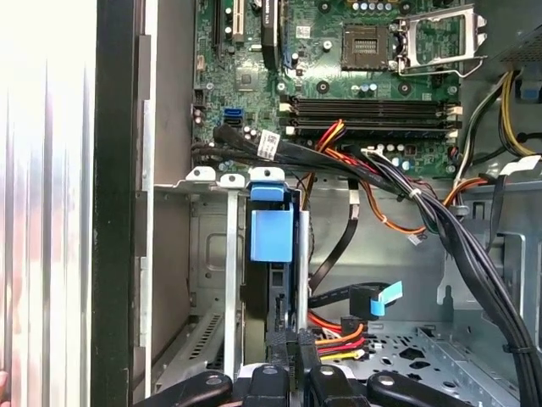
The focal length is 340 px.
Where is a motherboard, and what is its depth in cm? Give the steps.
Pixel: (286, 68)
Edge pixels: (194, 88), (459, 88)
Size in the image = 459 − 194 = 265 px
Physical size ≈ 24.2 cm
Depth = focal length × physical size ÷ size in the image = 340 × 24.2 ÷ 265 = 31.0 cm
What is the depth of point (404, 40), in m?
0.301
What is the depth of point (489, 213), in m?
0.252
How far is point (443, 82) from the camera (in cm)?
30.4
